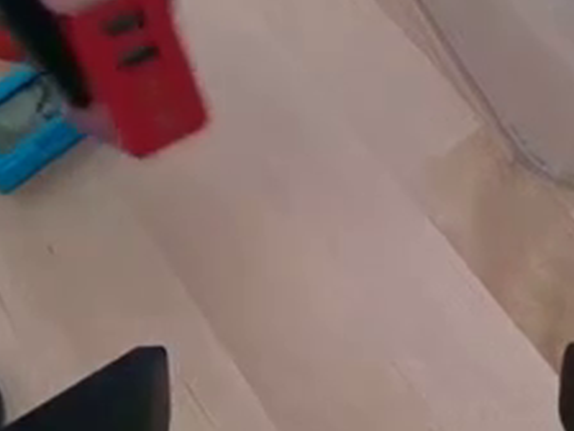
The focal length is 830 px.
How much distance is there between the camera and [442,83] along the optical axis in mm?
353

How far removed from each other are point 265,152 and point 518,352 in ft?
0.408

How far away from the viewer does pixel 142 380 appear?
0.093 metres

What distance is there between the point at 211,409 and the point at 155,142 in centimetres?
10.0

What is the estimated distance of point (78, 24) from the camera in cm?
22.1

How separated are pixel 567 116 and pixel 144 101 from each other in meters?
0.193

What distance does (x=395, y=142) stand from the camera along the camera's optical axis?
1.112ft

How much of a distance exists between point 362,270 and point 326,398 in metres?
0.051

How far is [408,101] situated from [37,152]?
15.1 centimetres

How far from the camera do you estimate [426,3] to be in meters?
0.373

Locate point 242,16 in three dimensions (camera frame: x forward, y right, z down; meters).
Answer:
(0.367, -0.020, -0.087)

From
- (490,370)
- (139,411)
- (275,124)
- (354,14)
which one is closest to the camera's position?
(139,411)

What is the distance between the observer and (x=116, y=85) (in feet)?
0.752

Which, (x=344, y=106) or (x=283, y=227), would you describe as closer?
(x=283, y=227)

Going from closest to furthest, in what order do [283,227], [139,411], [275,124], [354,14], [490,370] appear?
[139,411], [490,370], [283,227], [275,124], [354,14]

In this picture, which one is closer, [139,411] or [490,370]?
[139,411]

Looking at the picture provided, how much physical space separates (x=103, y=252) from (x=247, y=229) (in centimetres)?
5.4

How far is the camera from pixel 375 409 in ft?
0.942

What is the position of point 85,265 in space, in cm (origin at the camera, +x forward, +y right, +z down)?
(31.0, -7.5, 1.9)

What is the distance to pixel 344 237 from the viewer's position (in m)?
0.318

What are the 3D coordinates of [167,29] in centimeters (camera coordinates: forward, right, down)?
(23.1, -3.3, -5.1)

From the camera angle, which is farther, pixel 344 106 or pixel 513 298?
pixel 344 106

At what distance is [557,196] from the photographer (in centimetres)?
32.8
